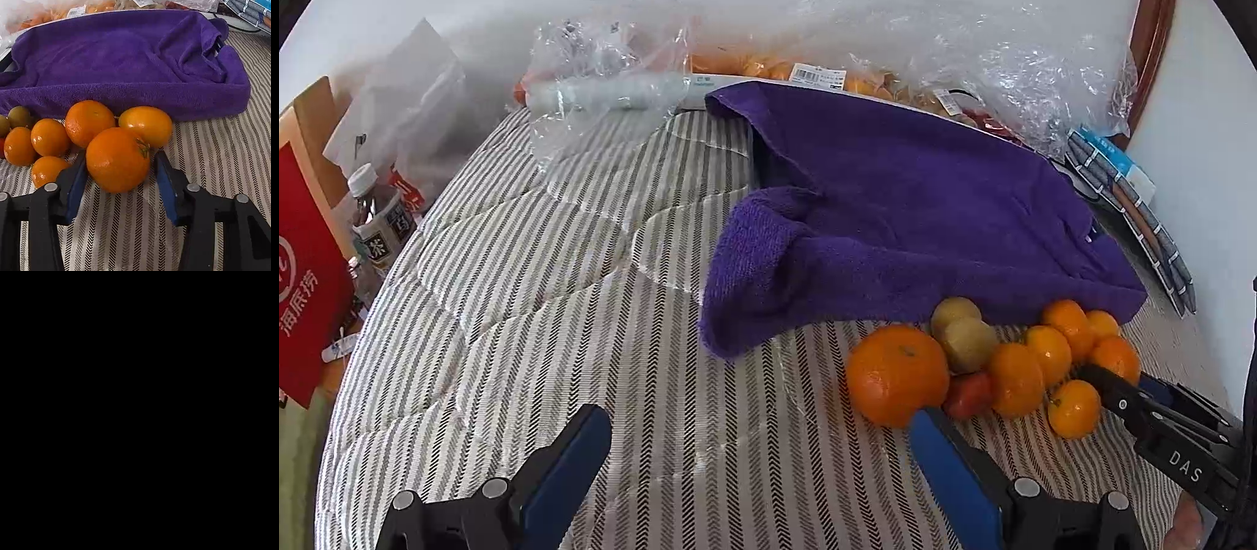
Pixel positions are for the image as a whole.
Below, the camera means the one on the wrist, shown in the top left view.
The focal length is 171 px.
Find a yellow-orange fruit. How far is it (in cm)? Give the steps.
Position in the image: (146, 126)
Edges: (127, 109), (170, 138)
Span in the image = √((170 − 127)² + (138 − 109)²) = 52 px
Actual span ≈ 3.9 cm
Depth = focal length × actual span / span in the image = 171 × 3.9 / 52 = 12.8 cm
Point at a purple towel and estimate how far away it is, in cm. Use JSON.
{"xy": [119, 61], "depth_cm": 21.1}
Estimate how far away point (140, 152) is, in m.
0.10
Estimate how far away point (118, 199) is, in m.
0.11
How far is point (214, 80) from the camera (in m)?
0.16
